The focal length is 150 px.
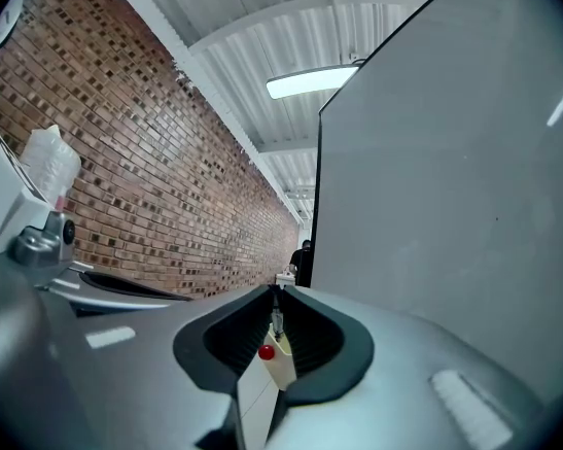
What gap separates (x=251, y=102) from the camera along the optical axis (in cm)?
163.1

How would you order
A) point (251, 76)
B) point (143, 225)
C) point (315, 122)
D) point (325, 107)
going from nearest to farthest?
point (325, 107), point (143, 225), point (251, 76), point (315, 122)

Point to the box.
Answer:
[282,367]

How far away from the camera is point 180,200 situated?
45.25 inches

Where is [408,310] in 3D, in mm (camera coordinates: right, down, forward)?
(173, 122, 167)

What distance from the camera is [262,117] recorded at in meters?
1.871

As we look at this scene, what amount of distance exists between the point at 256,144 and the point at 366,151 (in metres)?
2.514

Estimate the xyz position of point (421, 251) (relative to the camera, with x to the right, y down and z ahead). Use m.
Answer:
(0.192, 0.041, 0.171)

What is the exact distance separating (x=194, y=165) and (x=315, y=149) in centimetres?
169.3

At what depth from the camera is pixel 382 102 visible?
0.257 m

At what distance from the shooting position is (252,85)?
140.3 cm

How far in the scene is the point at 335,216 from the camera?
1.188 ft

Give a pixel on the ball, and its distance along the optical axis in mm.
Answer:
(267, 351), 257 mm

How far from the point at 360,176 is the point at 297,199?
3505mm

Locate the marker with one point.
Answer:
[277, 315]

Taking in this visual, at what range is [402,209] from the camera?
0.209 meters

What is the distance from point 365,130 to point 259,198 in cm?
223.2

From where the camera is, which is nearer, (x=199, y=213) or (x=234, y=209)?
(x=199, y=213)

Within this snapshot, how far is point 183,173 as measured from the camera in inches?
44.90

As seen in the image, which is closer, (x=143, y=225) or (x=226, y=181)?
(x=143, y=225)
